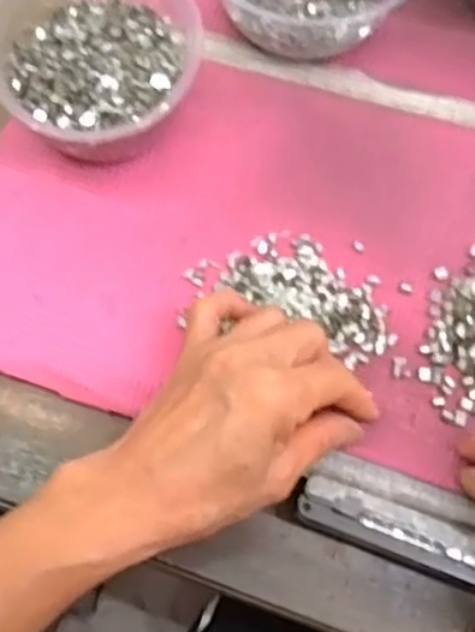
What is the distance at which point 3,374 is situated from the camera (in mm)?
392

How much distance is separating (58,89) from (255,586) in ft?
0.89

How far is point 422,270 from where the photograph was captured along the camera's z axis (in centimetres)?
41.1

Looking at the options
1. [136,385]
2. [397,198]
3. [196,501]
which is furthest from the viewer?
[397,198]

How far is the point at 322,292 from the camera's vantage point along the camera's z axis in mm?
404

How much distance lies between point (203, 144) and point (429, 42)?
0.15m

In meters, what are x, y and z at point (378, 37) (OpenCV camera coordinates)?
(0.085, -0.168, 0.467)

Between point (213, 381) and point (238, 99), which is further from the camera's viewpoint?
point (238, 99)

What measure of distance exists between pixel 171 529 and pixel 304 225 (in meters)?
0.19

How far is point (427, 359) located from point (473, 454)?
0.06 meters

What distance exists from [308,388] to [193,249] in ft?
0.42

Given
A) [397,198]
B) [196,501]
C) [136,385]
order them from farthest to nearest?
[397,198]
[136,385]
[196,501]

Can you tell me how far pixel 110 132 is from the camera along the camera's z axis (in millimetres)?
395

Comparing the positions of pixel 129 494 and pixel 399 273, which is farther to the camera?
pixel 399 273

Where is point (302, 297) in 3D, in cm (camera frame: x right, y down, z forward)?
(3.4, -1.0, 40.1)

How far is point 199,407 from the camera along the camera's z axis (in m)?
0.32

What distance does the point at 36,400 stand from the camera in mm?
398

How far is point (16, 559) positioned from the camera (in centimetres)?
30.6

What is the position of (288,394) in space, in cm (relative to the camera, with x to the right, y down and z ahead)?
(2.1, 3.3, 31.7)

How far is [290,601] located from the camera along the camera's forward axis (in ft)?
1.19

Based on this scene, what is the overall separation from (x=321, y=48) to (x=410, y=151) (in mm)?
78

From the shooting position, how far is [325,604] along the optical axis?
362mm
